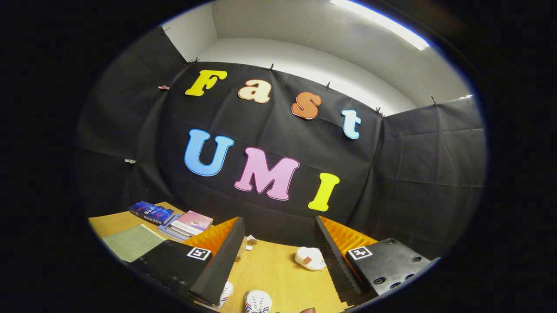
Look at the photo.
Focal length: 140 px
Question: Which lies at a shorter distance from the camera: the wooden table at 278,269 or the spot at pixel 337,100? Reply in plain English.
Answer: Between the wooden table at 278,269 and the spot at pixel 337,100, the one more in the foreground is the wooden table at 278,269.

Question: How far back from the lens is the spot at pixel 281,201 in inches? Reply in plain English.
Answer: From the lens, the spot at pixel 281,201 is about 34.2 inches away.

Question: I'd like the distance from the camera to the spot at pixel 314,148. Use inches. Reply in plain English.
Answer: From the look of it, the spot at pixel 314,148 is 37.0 inches from the camera.

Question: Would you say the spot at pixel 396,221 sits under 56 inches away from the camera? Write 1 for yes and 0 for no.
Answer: 1

